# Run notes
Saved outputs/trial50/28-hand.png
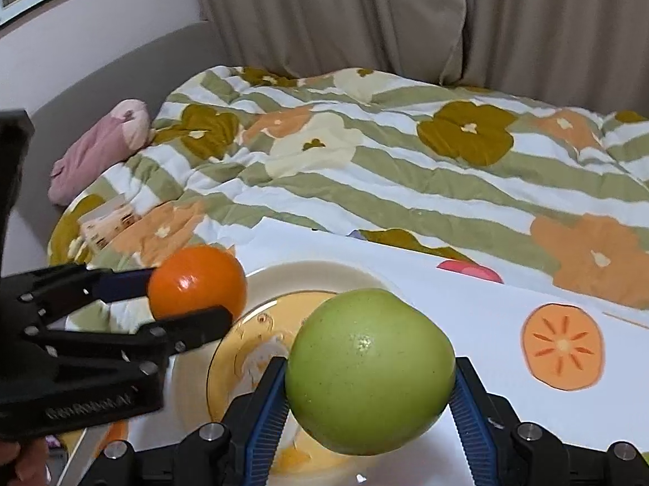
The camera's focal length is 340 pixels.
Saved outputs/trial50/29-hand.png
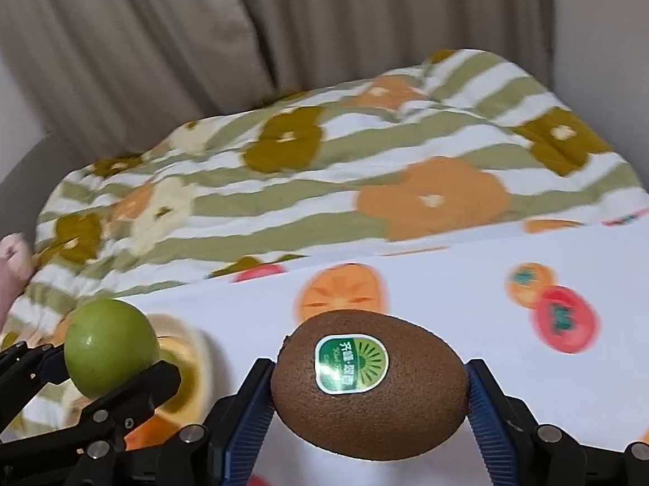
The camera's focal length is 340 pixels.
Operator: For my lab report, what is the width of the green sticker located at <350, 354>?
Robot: 2.1 cm
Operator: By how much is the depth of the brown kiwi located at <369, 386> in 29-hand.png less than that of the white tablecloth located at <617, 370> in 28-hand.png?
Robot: 13.6 cm
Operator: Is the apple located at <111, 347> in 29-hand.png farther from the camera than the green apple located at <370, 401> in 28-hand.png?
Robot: Yes
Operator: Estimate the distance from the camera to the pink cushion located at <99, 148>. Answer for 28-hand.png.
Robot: 70.0 cm
